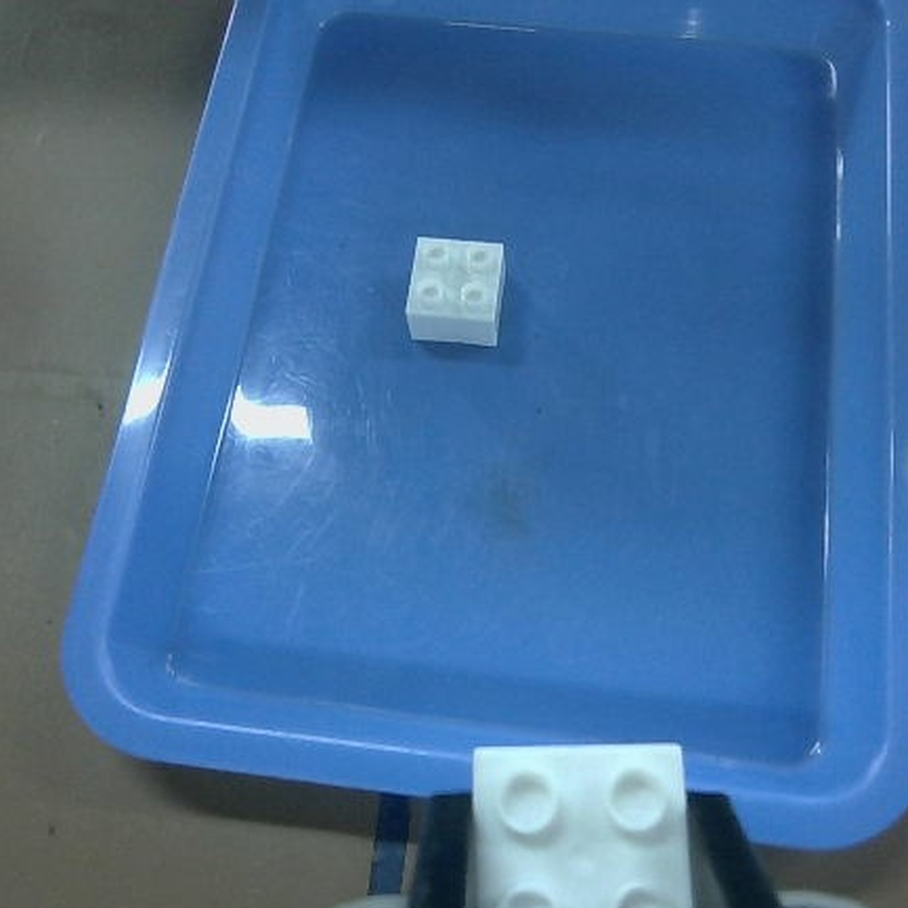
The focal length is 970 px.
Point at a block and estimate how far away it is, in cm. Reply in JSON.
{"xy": [577, 875], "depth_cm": 13.7}
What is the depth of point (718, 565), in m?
0.328
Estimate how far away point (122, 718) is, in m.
0.292
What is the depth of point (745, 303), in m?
0.360
